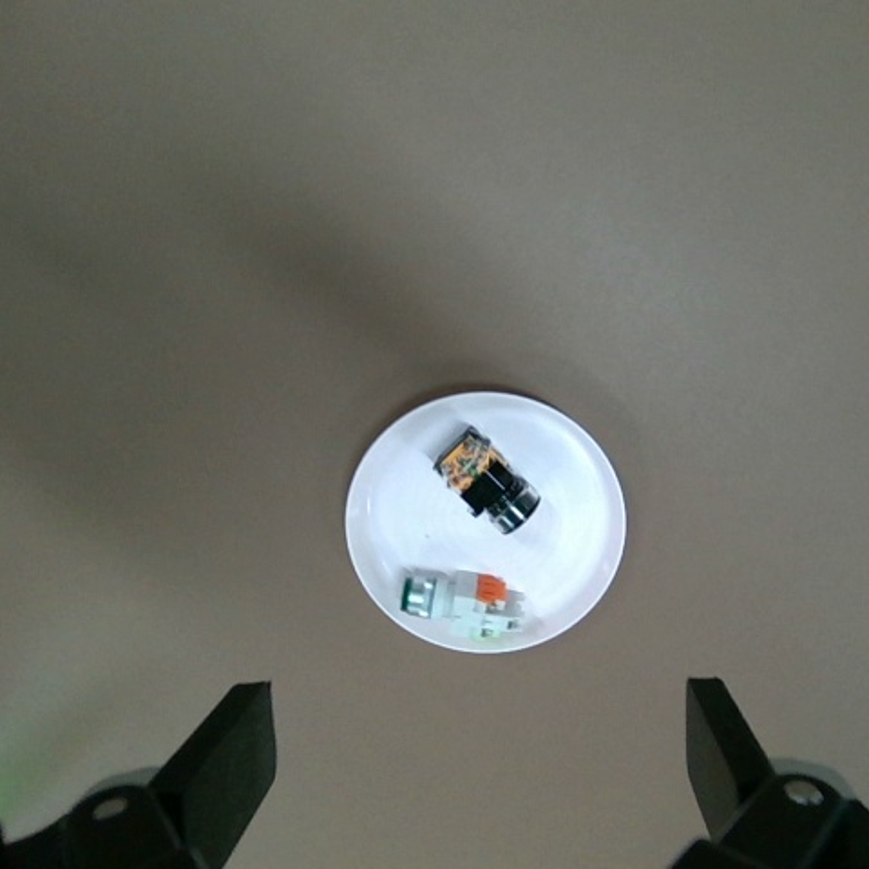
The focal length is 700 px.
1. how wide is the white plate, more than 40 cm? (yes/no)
No
